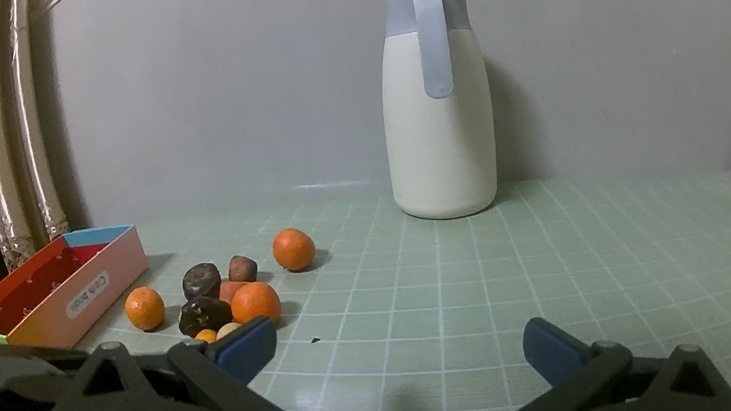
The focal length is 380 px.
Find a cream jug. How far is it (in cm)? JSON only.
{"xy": [442, 108], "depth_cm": 37.5}
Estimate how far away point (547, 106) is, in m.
0.489
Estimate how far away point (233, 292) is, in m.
0.301
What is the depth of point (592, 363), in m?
0.076
